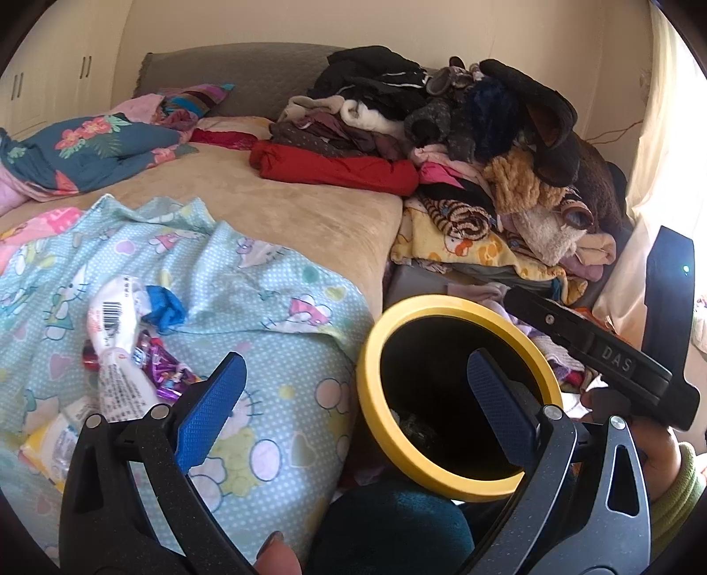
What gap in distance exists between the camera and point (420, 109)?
72.7 centimetres

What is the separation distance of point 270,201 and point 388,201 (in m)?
0.361

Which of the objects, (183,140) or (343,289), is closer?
(343,289)

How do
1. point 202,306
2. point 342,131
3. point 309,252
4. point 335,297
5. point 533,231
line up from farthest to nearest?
1. point 342,131
2. point 533,231
3. point 309,252
4. point 335,297
5. point 202,306

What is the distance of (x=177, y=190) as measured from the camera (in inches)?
21.90

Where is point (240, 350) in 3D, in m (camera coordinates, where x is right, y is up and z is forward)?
(-0.114, -0.070, 0.254)

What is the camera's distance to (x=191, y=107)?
3.450 feet

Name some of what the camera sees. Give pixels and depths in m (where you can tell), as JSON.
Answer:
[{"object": "yellowish packet", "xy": [53, 442]}, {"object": "crumpled blue scrap", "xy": [166, 305], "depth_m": 0.242}, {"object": "bare tan blanket", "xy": [274, 208], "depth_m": 0.563}, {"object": "white barcoded wrapper", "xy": [113, 336]}, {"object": "blue polka-dot cartoon quilt", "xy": [265, 283], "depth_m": 0.325}]

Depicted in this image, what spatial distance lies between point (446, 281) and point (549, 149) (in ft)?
1.745

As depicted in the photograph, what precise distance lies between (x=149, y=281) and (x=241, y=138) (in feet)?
3.251

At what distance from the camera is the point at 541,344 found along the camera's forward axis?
0.509 m

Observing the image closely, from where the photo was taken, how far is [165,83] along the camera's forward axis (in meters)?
1.140

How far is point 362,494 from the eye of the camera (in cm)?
17.4

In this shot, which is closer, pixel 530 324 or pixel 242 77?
pixel 530 324

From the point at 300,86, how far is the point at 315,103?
575 millimetres

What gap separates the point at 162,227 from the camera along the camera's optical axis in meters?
0.369

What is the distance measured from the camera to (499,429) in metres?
0.076

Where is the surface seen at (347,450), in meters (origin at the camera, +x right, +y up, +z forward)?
(-0.006, -0.169, 0.234)
